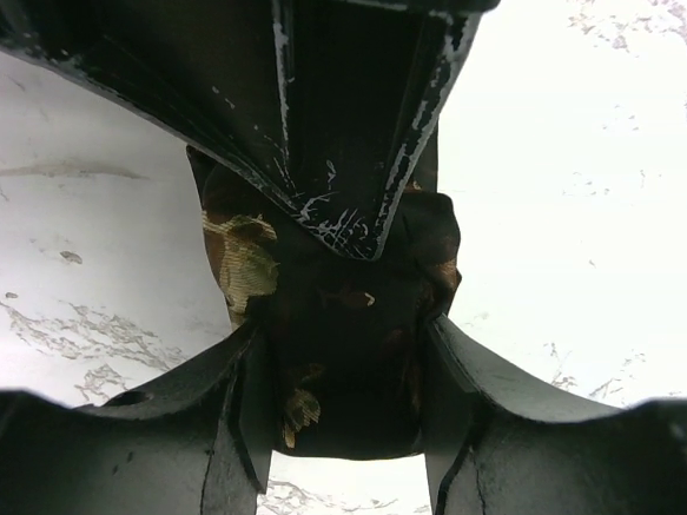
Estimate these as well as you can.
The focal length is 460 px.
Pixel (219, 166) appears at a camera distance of 12.0 centimetres.
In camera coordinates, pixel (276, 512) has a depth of 20.8 centimetres.
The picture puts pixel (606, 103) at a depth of 15.3 centimetres.
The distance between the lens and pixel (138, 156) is 15.3 centimetres.
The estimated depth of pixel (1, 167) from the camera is 15.2 centimetres.
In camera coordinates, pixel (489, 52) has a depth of 14.6 centimetres.
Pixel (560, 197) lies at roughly 16.3 centimetres from the camera.
